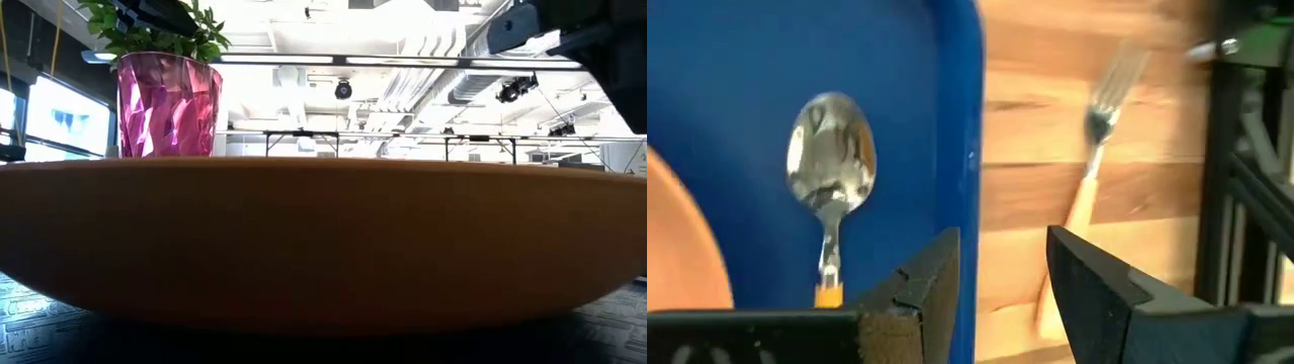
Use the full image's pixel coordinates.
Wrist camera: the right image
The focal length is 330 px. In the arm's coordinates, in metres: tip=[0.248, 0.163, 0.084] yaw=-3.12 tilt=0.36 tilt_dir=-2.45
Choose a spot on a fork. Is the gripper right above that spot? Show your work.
Fork: pixel (1097, 143)
Where the gripper would land: (951, 196)
Gap right in the image: about 0.111 m
Gap up in the image: about 0.031 m
Image right, in the arm's axes = (cos(yaw), sin(yaw)) = (cos(-3.12), sin(-3.12)) = (-1.000, -0.022)
Image up, in the arm's axes = (-sin(yaw), cos(yaw)) = (0.022, -1.000)
Move = gap right * image right + gap up * image up = 0.111 * (-1.000, -0.022) + 0.031 * (0.022, -1.000) = (-0.110, -0.033) m
New position = tip + move = (0.248, 0.163) + (-0.110, -0.033) = (0.138, 0.130) m
Length of the move = sqrt((-0.110)^2 + (-0.033)^2) = 0.115 m
Lined up (within 0.02 m)? 0.115 >= 0.02, so no
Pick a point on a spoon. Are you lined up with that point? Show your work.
Spoon: pixel (831, 167)
Where the gripper would land: (951, 196)
Gap right in the image: about -0.062 m
Gap up in the image: about 0.018 m
Image right, in the arm's axes = (cos(yaw), sin(yaw)) = (cos(-3.12), sin(-3.12)) = (-1.000, -0.022)
Image up, in the arm's axes = (-sin(yaw), cos(yaw)) = (0.022, -1.000)
Move = gap right * image right + gap up * image up = -0.062 * (-1.000, -0.022) + 0.018 * (0.022, -1.000) = (0.062, -0.017) m
New position = tip + move = (0.248, 0.163) + (0.062, -0.017) = (0.310, 0.146) m
Length of the move = sqrt(0.062^2 + (-0.017)^2) = 0.064 m
Lined up (within 0.02 m)? 0.064 >= 0.02, so no
